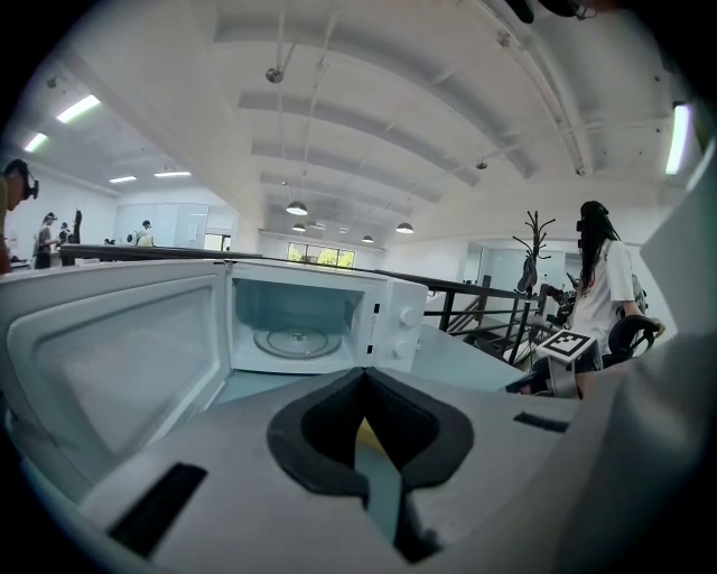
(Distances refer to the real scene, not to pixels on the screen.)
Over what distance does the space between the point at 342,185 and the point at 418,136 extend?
8.706 ft

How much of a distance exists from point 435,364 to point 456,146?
13.361ft

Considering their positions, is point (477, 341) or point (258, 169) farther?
point (258, 169)

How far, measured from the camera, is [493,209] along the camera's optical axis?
346.8 cm

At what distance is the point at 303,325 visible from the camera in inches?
22.16

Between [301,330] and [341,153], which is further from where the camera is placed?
[341,153]

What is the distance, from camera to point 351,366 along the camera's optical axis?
0.394 meters

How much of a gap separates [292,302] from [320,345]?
0.661 ft

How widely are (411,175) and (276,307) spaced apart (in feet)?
15.659

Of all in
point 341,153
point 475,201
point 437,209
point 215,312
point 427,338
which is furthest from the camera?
point 437,209

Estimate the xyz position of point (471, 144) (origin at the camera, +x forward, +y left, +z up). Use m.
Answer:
(2.361, -2.128, 2.755)

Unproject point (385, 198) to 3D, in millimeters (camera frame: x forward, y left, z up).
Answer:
(5140, -800, 2835)

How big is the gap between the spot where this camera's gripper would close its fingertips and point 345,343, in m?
0.385

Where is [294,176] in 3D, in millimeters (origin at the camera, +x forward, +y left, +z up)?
(4149, 1916, 3114)

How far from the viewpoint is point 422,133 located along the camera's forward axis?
252.8 centimetres

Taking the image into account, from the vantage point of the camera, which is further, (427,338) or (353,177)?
(353,177)

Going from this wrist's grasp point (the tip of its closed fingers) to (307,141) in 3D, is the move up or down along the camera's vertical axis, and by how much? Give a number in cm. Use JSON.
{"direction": "up", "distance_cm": 315.5}

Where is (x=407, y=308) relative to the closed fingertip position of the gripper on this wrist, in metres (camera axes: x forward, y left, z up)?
(0.249, -0.092, 0.003)

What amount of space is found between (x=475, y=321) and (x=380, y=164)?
4.504m

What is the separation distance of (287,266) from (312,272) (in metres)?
0.051

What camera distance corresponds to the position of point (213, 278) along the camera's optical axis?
23.4cm

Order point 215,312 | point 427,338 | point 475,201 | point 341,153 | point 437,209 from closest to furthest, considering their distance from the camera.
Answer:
point 215,312
point 427,338
point 341,153
point 475,201
point 437,209

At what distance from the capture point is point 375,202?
5.224 meters

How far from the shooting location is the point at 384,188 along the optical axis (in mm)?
4615

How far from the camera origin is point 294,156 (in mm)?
3355

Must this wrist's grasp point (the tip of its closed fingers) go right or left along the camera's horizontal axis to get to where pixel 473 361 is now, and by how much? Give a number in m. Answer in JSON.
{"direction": "right", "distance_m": 0.421}

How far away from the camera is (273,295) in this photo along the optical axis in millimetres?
544
